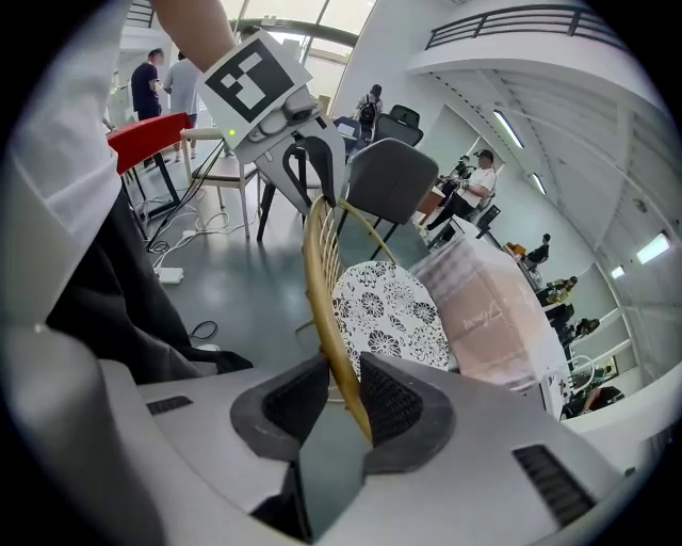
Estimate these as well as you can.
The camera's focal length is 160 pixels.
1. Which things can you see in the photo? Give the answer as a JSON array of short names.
["grippers", "black-and-white square marker", "chair with floral seat", "grey chair", "red chair", "white cables", "people", "ceiling lights", "balcony railing"]
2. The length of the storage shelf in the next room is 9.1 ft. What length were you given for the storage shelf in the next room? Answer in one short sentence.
The storage shelf in the next room is 9.1 ft long.
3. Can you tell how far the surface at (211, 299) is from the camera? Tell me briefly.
The depth is 697 mm.
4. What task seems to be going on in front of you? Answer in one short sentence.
Two grippers are being used to grasp or move a chair by its curved backrest.
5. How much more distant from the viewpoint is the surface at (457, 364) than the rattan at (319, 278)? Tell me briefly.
Depth difference is 395 mm.
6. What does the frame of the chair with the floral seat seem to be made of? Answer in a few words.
Wood or rattan
